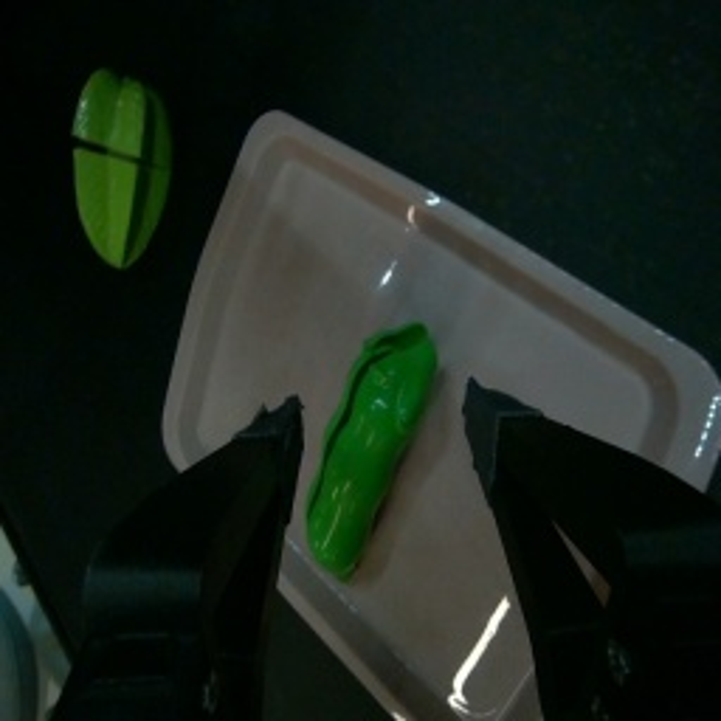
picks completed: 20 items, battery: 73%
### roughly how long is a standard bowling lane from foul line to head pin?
It's about 18.3 metres, or 60 feet.

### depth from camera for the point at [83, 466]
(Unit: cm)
29.8 cm

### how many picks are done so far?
20 items

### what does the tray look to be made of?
glossy plastic

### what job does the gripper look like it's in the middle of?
picking up or placing a toy vegetable

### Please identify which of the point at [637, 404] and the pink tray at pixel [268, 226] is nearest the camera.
the point at [637, 404]

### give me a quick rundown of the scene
Two dark gripper fingers are open over a pale, shallow tray with a shiny green pod-shaped toy in it. A ridged yellow-green toy with a split across it sits on the dark surface to the upper left. The lighting is dim, and part of a pale rounded object shows at the lower left edge.

